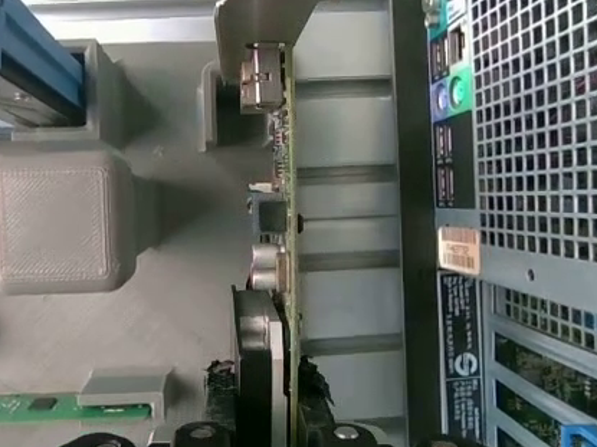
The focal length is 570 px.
The point at x=321, y=190 to the gpu at x=265, y=372, how far? -> Looks like 14.1 centimetres.
Check which of the point at x=438, y=120 and the gpu at x=265, y=372 is farther from the camera. -> That's the point at x=438, y=120.
How far is the point at x=568, y=39 from where the picture was taken? -> That's 16.2 centimetres.
Let me know the depth of the point at x=590, y=85. -> It's 15.2 centimetres away.
